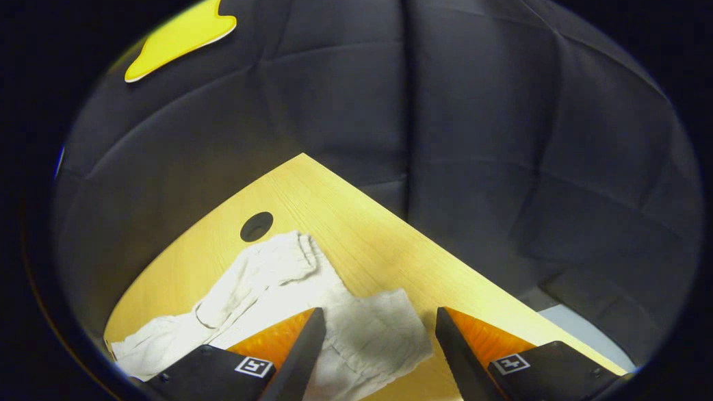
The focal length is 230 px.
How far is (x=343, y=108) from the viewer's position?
1.225ft

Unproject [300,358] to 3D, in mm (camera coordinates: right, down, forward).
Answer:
(-30, 86, 78)

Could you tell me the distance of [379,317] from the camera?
0.471ft

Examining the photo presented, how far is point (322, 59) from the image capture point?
29.8 cm

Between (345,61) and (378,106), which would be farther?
(378,106)

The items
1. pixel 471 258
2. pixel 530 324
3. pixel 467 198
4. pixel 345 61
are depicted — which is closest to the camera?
pixel 530 324

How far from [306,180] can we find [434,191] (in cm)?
29.3

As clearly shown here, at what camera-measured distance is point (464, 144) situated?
0.381 meters

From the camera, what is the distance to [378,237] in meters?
0.216

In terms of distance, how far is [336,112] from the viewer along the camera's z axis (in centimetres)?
37.7

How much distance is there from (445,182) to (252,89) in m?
0.428

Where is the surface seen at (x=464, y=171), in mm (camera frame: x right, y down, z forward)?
(228, -75, 421)

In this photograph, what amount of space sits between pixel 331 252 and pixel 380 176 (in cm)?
31.2

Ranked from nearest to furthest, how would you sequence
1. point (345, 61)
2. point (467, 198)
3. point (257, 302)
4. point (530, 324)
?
point (530, 324)
point (257, 302)
point (345, 61)
point (467, 198)

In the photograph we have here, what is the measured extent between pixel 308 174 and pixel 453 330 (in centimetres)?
31.8

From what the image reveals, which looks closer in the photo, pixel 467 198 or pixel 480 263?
pixel 467 198

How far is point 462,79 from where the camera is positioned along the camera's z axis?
0.293m

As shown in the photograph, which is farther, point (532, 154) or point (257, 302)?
point (532, 154)

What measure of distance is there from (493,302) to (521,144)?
1.226 ft

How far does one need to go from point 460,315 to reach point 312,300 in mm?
121

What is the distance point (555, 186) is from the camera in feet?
1.131

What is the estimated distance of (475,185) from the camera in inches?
17.21

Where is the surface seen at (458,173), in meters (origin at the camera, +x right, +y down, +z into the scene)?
(0.216, -0.070, 0.429)
